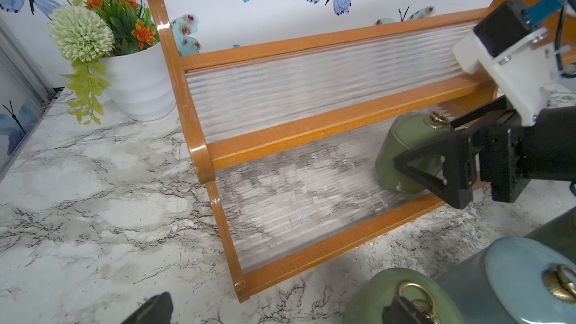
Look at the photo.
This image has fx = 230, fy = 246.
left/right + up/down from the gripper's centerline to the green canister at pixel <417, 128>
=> Just 160 mm to the right and 18 mm up.
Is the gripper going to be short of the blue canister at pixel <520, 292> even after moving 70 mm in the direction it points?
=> No.
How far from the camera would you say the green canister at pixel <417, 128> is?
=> The camera is 256 mm from the green canister at pixel <417, 128>.
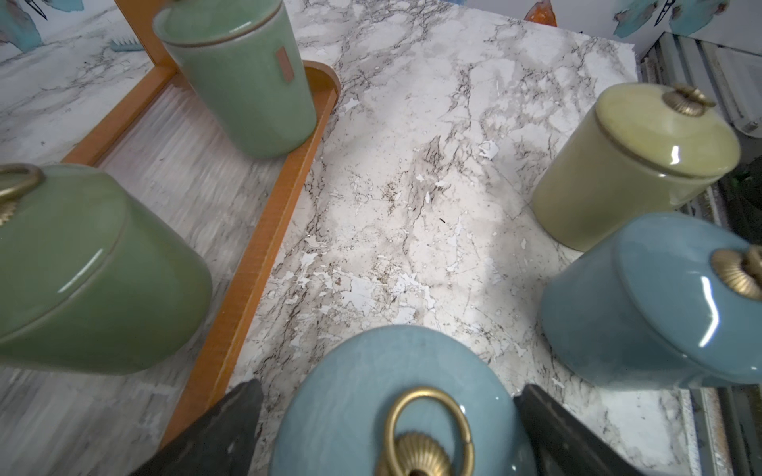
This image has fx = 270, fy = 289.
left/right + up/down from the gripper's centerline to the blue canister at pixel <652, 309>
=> Just 115 mm to the right and 12 mm up.
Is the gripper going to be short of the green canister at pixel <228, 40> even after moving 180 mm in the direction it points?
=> No.
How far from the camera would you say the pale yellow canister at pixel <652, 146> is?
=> The camera is 144 mm from the pale yellow canister at pixel <652, 146>.
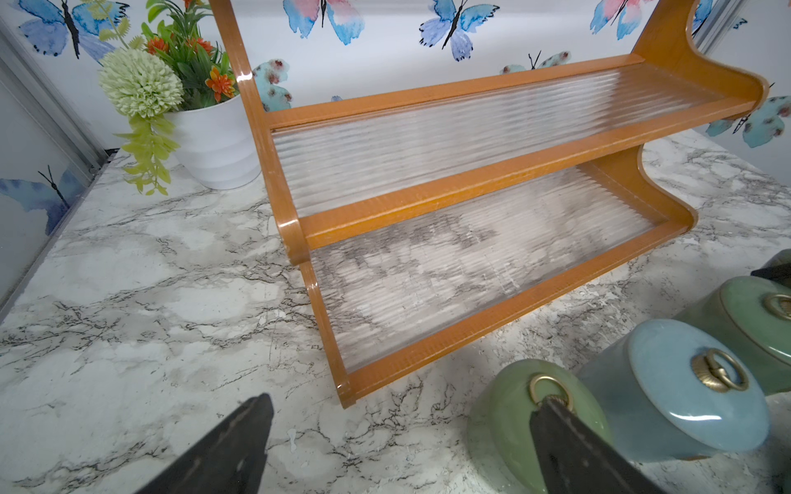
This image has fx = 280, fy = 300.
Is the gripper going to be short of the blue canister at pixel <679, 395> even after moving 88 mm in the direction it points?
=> No.
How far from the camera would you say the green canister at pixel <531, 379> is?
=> The camera is 179 mm from the green canister at pixel <531, 379>.
